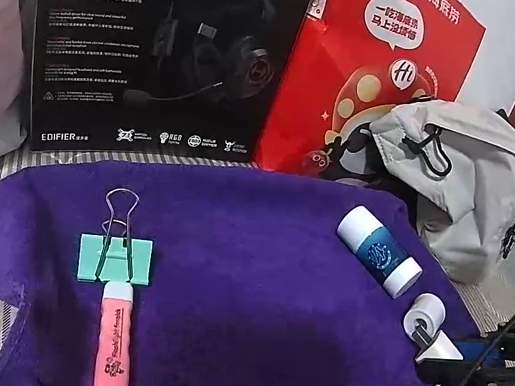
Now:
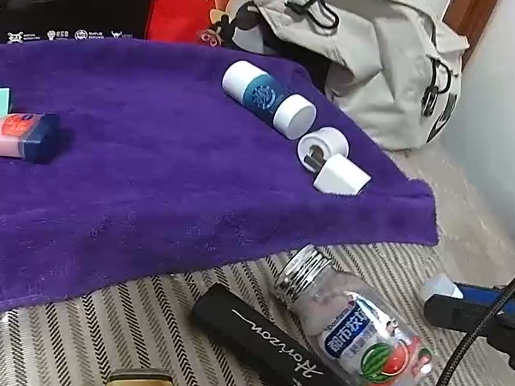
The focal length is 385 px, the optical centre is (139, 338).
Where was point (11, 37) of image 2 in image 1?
[121, 134]
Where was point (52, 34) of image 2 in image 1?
[165, 137]
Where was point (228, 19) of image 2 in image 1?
[341, 140]
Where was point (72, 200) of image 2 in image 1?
out of view
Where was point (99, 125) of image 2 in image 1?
[239, 292]
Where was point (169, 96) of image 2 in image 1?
[292, 243]
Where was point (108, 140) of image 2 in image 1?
[251, 315]
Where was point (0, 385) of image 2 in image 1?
out of view
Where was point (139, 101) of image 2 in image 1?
[267, 251]
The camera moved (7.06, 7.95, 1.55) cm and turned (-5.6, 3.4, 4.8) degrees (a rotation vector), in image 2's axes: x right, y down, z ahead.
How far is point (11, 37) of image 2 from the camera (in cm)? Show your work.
Same point in image 1: (121, 134)
Lens distortion: too large to triangulate
Estimated depth ≈ 26.3 cm
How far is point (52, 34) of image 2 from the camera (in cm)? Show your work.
Same point in image 1: (165, 137)
Lens distortion: too large to triangulate
Estimated depth ≈ 27.4 cm
